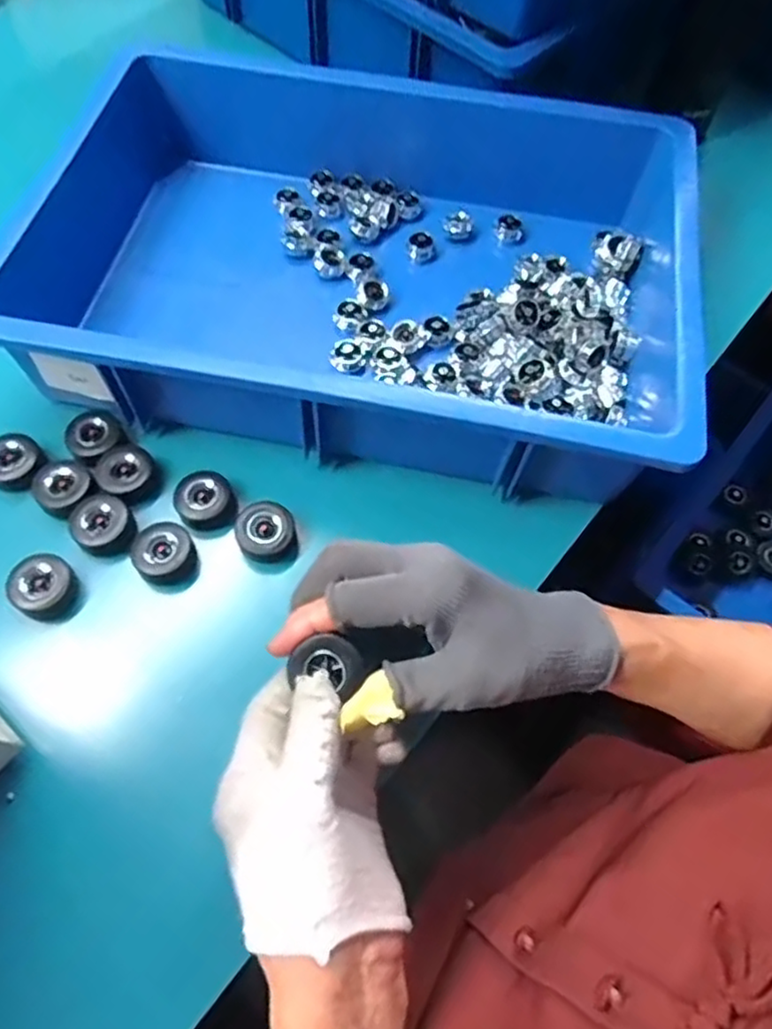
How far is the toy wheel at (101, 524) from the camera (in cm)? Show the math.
Edge pixels: (68, 524), (135, 524)
Real size ≈ 4.4 cm
Apparent size = 135 - 68 = 67 px
Focal length ≈ 670 px
Depth = focal length * real size / apparent size = 670 * 4.4 / 67 = 44.0 cm
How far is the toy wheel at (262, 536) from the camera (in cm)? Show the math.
Edge pixels: (265, 500), (265, 565)
Real size ≈ 4.2 cm
Apparent size = 565 - 500 = 65 px
Depth = focal length * real size / apparent size = 670 * 4.2 / 65 = 43.3 cm
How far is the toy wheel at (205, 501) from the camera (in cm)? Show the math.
Edge pixels: (172, 501), (237, 501)
Real size ≈ 4.3 cm
Apparent size = 237 - 172 = 65 px
Depth = focal length * real size / apparent size = 670 * 4.3 / 65 = 44.3 cm
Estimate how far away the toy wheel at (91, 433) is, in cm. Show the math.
Edge pixels: (68, 450), (116, 418)
Real size ≈ 4.0 cm
Apparent size = sqrt((116 - 68)^2 + (450 - 418)^2) = 58 px
Depth = focal length * real size / apparent size = 670 * 4.0 / 58 = 46.2 cm
